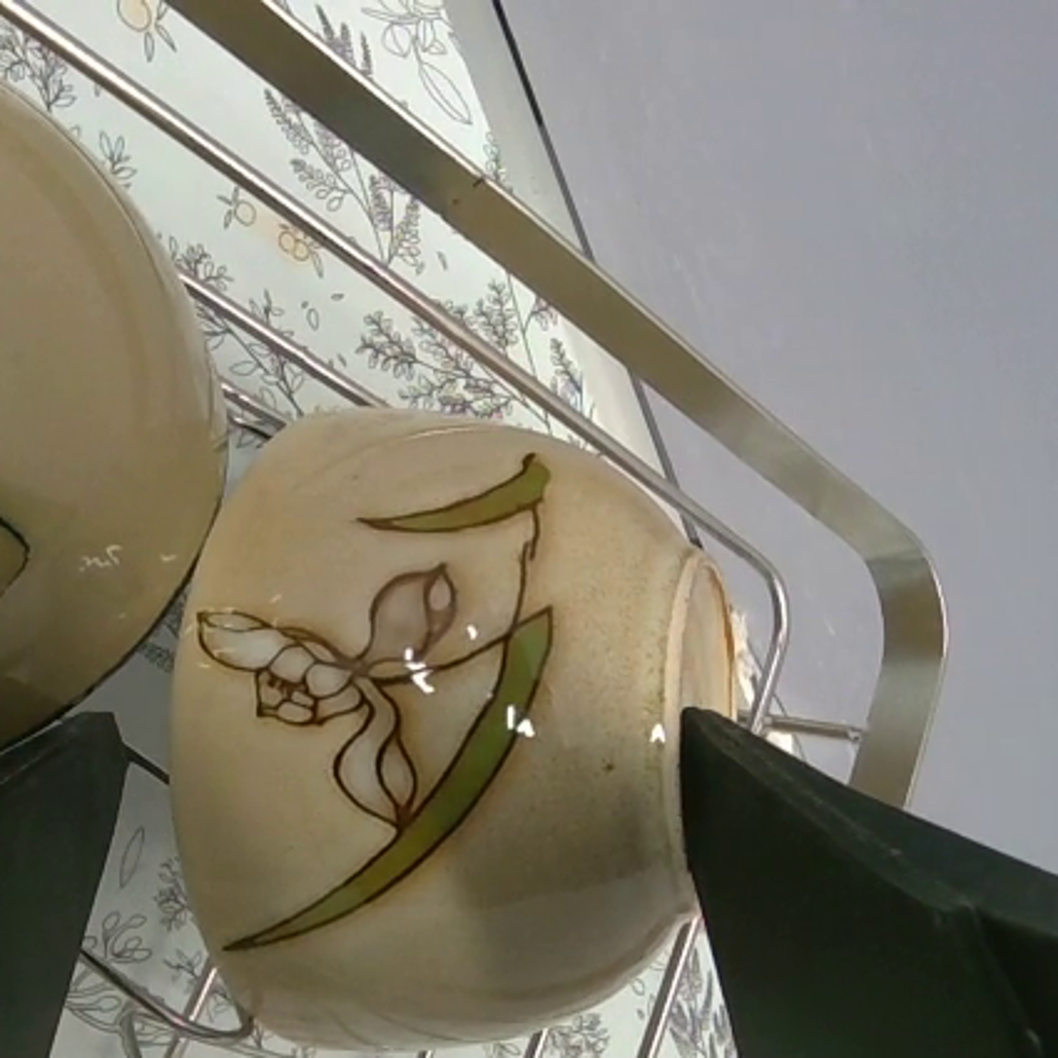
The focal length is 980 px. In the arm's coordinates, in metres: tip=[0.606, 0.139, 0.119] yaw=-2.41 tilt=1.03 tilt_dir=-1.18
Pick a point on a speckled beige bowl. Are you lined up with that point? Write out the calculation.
Speckled beige bowl: pixel (449, 633)
Going straight down, the gripper lands at: (395, 734)
Gap right in the image ≈ -0.004 m
Gap up in the image ≈ 0.015 m
Image right, in the arm's axes = (cos(yaw), sin(yaw)) = (cos(-2.41), sin(-2.41)) = (-0.744, -0.668)
Image up, in the arm's axes = (-sin(yaw), cos(yaw)) = (0.668, -0.744)
Move = gap right × image right + gap up × image up = -0.004 × (-0.744, -0.668) + 0.015 × (0.668, -0.744) = (0.013, -0.008) m
New position = tip + move = (0.606, 0.139) + (0.013, -0.008) = (0.619, 0.131) m
Distance to move = √(0.013² + (-0.008)²) = 0.015 m
Lined up (within 0.02 m)? 0.015 < 0.02, so yes
